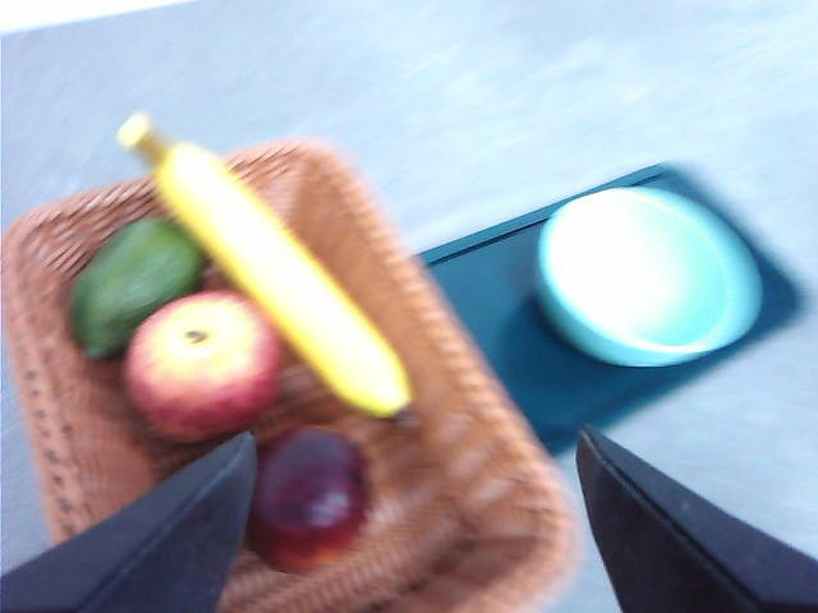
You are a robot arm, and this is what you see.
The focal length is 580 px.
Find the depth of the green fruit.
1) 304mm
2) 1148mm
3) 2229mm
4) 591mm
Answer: 1
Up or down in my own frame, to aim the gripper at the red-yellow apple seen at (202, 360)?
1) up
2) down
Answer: 2
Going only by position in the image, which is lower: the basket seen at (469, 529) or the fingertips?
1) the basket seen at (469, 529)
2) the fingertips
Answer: 1
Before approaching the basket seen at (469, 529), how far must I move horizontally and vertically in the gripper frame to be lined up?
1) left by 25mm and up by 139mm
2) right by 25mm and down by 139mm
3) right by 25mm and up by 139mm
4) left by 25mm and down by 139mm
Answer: 2
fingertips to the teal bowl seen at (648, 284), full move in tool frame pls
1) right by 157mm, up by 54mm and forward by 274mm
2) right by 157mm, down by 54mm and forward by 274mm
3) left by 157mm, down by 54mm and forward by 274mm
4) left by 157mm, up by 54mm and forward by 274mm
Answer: 2
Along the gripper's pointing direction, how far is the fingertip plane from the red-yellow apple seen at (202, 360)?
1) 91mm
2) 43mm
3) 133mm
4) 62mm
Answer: 3
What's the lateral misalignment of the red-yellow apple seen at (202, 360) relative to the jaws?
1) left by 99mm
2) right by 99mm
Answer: 1
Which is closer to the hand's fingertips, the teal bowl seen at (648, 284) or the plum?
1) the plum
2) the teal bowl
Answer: 1
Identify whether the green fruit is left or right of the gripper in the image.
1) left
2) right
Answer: 1
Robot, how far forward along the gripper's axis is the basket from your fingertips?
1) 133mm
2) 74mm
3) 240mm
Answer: 1
